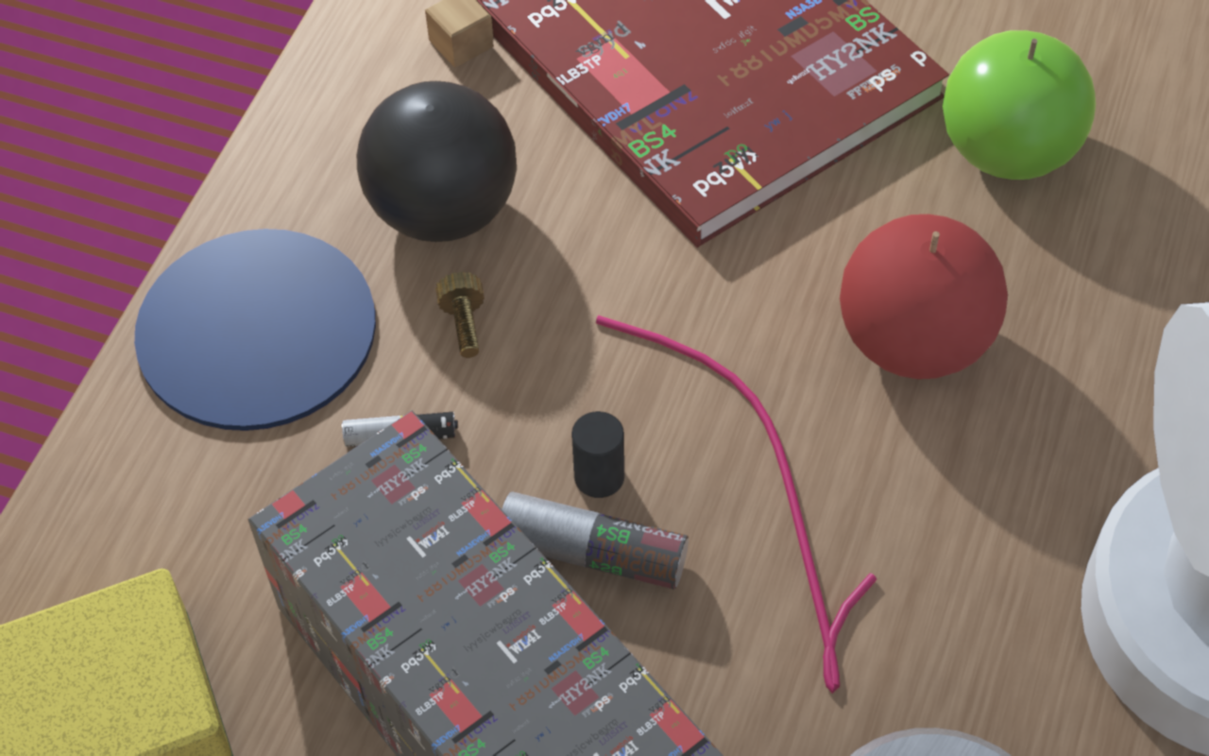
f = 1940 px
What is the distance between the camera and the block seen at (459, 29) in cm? 86.3 cm
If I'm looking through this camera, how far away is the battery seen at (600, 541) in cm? 72.1 cm
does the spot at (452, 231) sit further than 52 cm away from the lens yep
